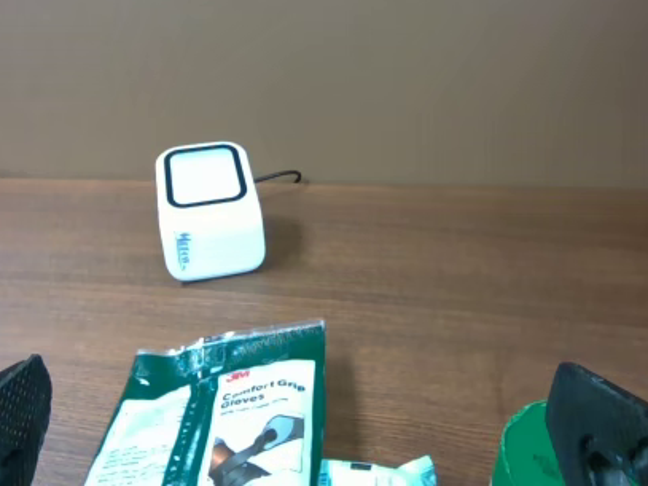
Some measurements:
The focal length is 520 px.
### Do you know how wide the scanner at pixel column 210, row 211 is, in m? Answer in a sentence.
For the scanner at pixel column 210, row 211, the width is 0.088 m.

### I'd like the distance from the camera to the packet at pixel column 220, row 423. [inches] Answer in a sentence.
The packet at pixel column 220, row 423 appears at a camera distance of 11.2 in.

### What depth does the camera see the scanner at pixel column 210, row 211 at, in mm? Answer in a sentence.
Relative to the camera, the scanner at pixel column 210, row 211 sits at a depth of 453 mm.

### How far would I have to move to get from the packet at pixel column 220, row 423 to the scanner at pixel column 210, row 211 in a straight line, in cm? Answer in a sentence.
distance from the packet at pixel column 220, row 423 to the scanner at pixel column 210, row 211 is roughly 20.5 cm

